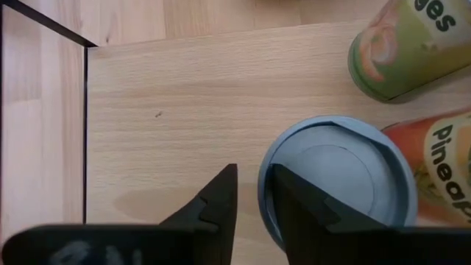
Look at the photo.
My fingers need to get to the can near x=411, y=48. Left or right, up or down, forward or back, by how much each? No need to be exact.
Right by 8 cm, up by 5 cm and forward by 4 cm.
